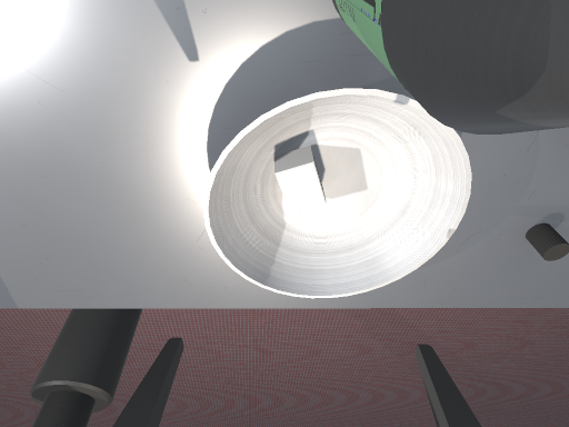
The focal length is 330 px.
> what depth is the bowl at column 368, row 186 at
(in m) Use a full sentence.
The bowl at column 368, row 186 sits 0.236 m from the camera.
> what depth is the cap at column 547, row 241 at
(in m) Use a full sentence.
The cap at column 547, row 241 sits 0.261 m from the camera.
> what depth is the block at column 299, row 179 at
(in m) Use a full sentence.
The block at column 299, row 179 sits 0.202 m from the camera.
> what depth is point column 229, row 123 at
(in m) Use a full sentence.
Point column 229, row 123 sits 0.206 m from the camera.
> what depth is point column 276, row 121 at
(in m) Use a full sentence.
Point column 276, row 121 sits 0.182 m from the camera.
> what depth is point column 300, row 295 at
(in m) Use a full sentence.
Point column 300, row 295 sits 0.257 m from the camera.
